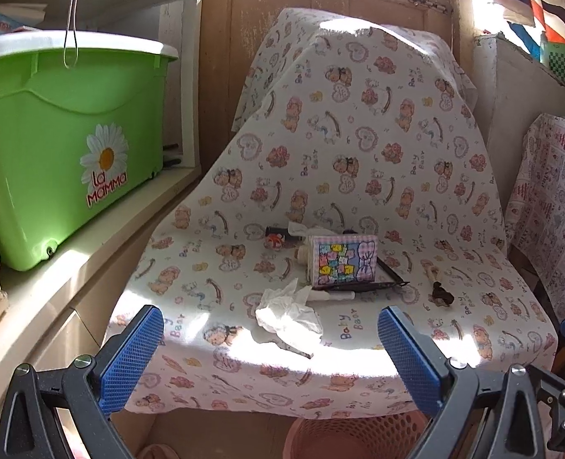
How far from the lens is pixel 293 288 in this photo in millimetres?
249

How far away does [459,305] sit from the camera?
0.247 meters

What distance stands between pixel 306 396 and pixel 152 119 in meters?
0.500

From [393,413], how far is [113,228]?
1.406ft

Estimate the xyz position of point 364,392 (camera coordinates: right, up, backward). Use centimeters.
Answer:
(7.6, -14.5, -18.7)

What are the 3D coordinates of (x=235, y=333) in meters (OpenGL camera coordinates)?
(-0.041, -0.092, -0.209)

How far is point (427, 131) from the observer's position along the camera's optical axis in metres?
0.319

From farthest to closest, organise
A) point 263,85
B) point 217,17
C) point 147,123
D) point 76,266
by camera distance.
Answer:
1. point 217,17
2. point 263,85
3. point 147,123
4. point 76,266

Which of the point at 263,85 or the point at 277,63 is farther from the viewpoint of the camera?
the point at 263,85

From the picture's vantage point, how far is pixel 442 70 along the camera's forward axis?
29.8 cm

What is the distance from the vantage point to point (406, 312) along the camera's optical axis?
24.2cm

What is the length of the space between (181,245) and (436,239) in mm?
396

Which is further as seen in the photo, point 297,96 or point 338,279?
point 297,96

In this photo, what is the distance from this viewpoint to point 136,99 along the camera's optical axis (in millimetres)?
332

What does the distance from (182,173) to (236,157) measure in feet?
0.832

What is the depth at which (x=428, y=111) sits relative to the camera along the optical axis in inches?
11.99

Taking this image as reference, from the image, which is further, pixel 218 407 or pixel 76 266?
pixel 218 407

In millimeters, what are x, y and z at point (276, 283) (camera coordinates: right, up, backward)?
(-7, -59, -273)

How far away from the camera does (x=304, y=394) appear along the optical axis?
197mm

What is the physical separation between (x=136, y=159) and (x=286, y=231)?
0.299 m

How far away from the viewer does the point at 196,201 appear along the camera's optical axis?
33.4cm

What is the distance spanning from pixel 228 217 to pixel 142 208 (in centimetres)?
14.6

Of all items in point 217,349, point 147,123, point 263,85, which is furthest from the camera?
point 263,85
